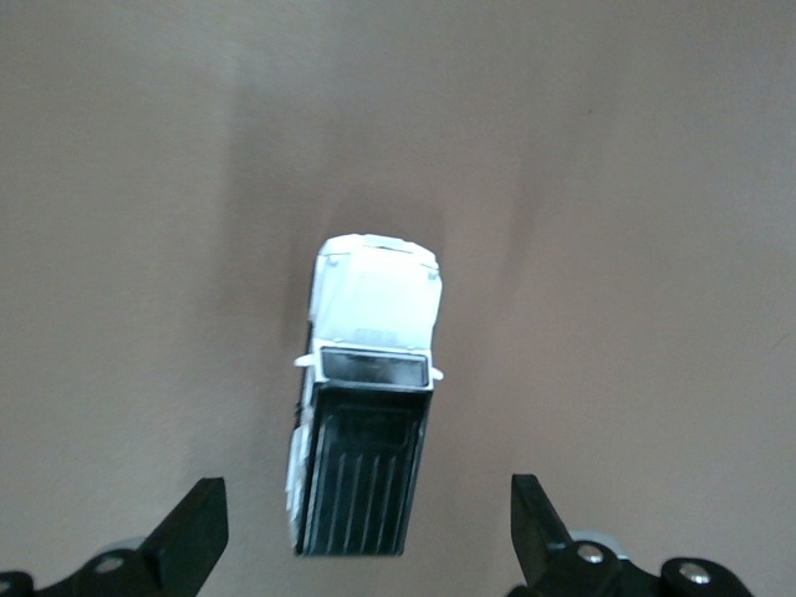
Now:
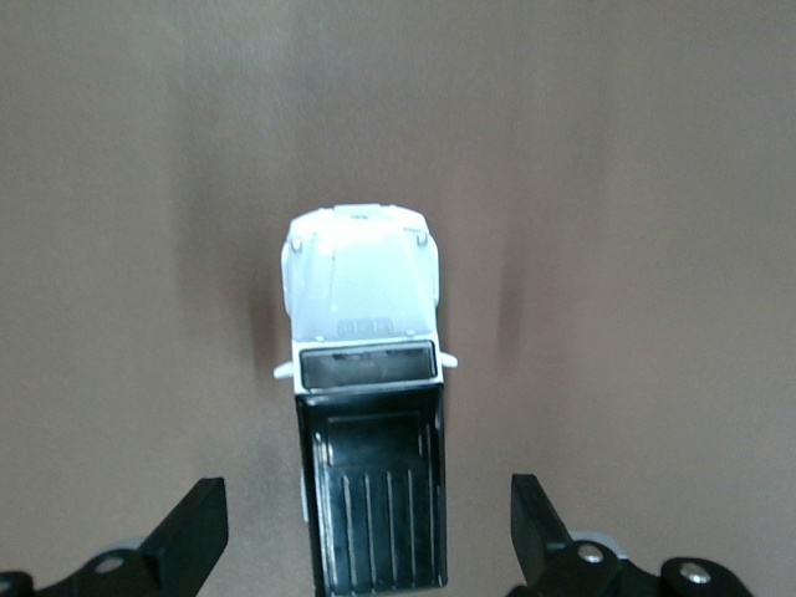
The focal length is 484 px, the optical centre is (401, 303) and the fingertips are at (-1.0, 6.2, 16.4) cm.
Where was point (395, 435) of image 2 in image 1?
[388, 426]
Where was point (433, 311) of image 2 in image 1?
[430, 331]
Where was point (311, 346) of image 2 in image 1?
[331, 344]
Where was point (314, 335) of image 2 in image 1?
[334, 336]
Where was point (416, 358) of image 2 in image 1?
[412, 368]
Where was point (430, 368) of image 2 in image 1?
[423, 378]
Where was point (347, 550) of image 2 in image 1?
[330, 516]
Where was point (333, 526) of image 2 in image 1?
[324, 495]
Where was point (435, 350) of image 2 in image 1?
[428, 364]
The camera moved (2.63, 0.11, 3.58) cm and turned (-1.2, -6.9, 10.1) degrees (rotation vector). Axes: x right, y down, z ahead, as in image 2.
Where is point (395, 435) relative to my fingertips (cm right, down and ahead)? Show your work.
Same point in image 1: (388, 426)
Lens distortion: small
Without the rotation = (388, 426) rotated by (1.2, 6.9, -10.1) degrees = (467, 411)
Shift in x = 467 - 395 = 72 px
Pixels from centre = 467 - 401 = 66 px
Depth = (focal length * move right - pixels from centre * move ahead) / shift = (484 * 2.63 - 66 * 3.58) / 72 = (1272.92 - 236.28) / 72 = 1036.64 / 72 = 14.4 cm
Right of the camera = (x - centre x) * depth / focal length = (395 - 401) * 14.4 / 484 = -0.2 cm
Down from the camera = (y - centre y) * depth / focal length = (435 - 303) * 14.4 / 484 = 3.9 cm
From the fingertips = (right, down, depth) - fingertips = (-0.2, 3.9, 14.4) - (-1.0, 6.2, 16.4) = (0.8, -2.3, -2.0) cm
Would the fingertips close on that exact spot? no
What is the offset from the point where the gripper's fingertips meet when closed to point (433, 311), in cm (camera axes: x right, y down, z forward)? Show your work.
Same point in image 1: (430, 331)
Lens distortion: small
Without the rotation = (430, 331) rotated by (1.2, 6.9, -10.1) degrees = (493, 310)
Shift in x = 493 - 433 = 60 px
Pixels from centre = 493 - 401 = 92 px
Depth = (focal length * move right - pixels from centre * move ahead) / shift = (484 * 2.63 - 92 * 3.58) / 60 = (1272.92 - 329.36) / 60 = 943.56 / 60 = 15.7 cm
Right of the camera = (x - centre x) * depth / focal length = (433 - 401) * 15.7 / 484 = 1.0 cm
Down from the camera = (y - centre y) * depth / focal length = (311 - 303) * 15.7 / 484 = 0.3 cm
From the fingertips = (right, down, depth) - fingertips = (1.0, 0.3, 15.7) - (-1.0, 6.2, 16.4) = (2.0, -5.9, -0.7) cm
Would the fingertips close on that exact spot? no
